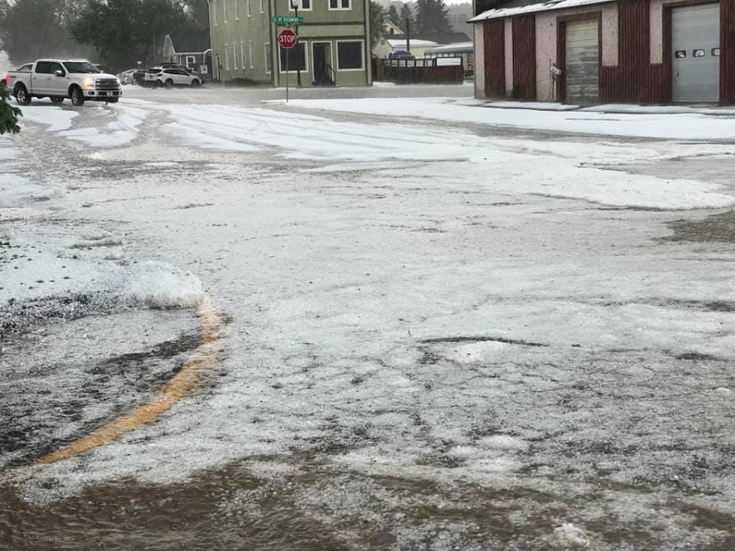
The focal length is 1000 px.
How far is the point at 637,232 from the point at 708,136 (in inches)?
421

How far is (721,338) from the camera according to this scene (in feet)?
16.3

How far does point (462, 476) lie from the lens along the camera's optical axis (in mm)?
3346

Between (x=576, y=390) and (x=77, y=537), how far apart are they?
2.15 meters

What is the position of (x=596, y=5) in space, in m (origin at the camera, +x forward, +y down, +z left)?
(30.75, -8.27, -7.01)

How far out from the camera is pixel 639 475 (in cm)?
332

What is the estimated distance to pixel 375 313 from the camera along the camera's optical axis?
5.67 metres

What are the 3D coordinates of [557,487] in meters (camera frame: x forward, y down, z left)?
(3.24, 0.68, -0.61)

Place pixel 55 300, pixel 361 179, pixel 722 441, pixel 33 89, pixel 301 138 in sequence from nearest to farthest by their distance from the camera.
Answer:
pixel 722 441 → pixel 55 300 → pixel 361 179 → pixel 301 138 → pixel 33 89

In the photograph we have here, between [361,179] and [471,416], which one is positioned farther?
[361,179]

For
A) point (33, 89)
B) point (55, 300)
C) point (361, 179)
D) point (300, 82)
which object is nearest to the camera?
point (55, 300)

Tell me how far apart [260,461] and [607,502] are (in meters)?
1.19

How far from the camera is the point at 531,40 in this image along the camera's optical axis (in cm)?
3475

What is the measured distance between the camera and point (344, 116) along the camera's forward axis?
27844 millimetres

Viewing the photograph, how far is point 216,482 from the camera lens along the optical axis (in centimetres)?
334

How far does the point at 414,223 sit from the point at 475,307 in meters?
3.23

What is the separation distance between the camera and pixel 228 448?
364 centimetres

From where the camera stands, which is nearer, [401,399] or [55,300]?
[401,399]

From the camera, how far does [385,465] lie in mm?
3459

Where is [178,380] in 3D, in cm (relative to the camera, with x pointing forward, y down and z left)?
(450, 47, 85)

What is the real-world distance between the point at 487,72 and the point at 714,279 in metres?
32.7

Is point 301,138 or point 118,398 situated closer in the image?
point 118,398

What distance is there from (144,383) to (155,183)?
8451 millimetres
